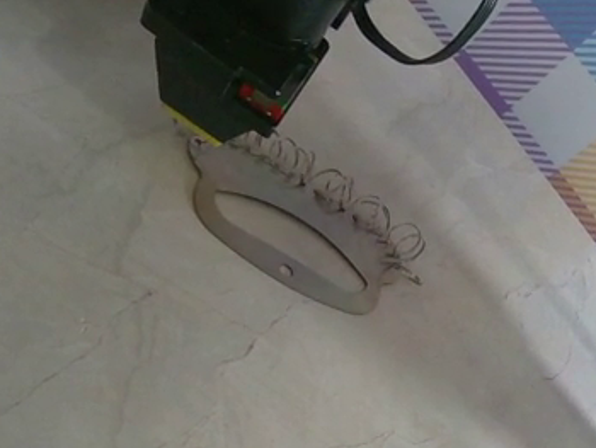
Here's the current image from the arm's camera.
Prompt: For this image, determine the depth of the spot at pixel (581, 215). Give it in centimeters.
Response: about 72.6 centimeters

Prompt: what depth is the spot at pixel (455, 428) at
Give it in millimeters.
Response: about 369 millimeters

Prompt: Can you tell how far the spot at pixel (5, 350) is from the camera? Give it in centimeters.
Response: about 25.8 centimeters

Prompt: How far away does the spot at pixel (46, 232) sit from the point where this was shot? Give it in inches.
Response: about 11.8 inches

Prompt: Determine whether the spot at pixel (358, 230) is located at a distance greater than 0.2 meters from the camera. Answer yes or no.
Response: yes

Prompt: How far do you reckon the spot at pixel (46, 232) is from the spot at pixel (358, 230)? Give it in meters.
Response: about 0.196 meters

